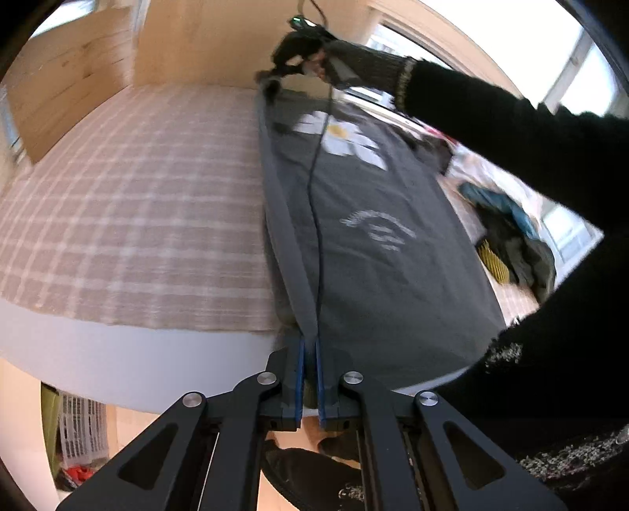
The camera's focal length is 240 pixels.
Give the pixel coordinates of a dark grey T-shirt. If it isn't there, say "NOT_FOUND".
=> (374, 236)
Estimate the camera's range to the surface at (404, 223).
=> That's 321mm.
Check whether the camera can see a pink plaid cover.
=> yep
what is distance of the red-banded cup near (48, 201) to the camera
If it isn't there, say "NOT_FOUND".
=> NOT_FOUND
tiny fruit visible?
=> nope
